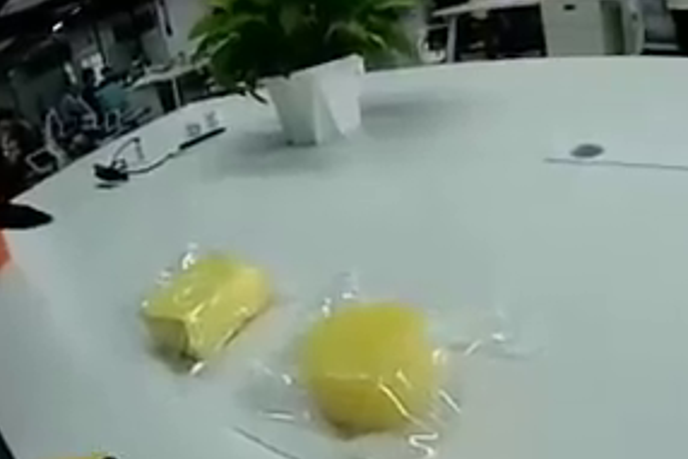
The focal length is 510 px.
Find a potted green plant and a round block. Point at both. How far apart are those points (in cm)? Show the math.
Potted green plant: pixel (299, 34), depth ≈ 71.1 cm
Round block: pixel (369, 366), depth ≈ 26.4 cm
Offset across the image ≈ 41.3 cm
Depth offset = 71.1 − 26.4 = 44.7 cm
Straight-line distance = √(offset across the image² + depth offset²) = √(41.3² + 44.7²) = 60.9 cm
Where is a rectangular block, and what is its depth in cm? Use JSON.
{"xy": [205, 306], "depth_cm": 36.0}
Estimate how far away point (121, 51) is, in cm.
545.6
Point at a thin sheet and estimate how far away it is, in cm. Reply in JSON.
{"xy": [677, 159], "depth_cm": 51.4}
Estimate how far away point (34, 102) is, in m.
4.790
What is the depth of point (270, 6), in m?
0.679
